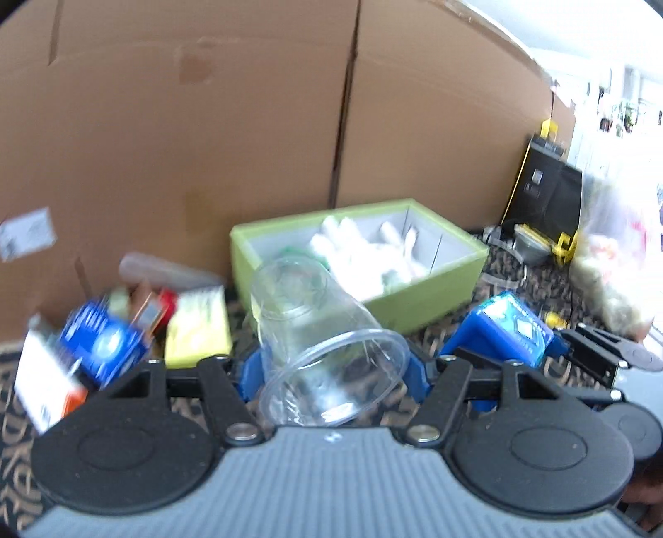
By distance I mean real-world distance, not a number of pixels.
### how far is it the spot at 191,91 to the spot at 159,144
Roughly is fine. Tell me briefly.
Looks like 6 cm.

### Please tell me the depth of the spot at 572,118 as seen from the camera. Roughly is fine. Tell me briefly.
Approximately 68 cm.

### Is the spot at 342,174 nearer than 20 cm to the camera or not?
No.

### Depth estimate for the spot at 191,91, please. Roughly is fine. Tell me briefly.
Around 25 cm.

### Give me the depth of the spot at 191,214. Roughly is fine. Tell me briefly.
It's roughly 32 cm from the lens.

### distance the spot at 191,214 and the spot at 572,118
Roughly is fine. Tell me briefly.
I'd say 108 cm.

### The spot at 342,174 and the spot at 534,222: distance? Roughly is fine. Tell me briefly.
I'd say 49 cm.

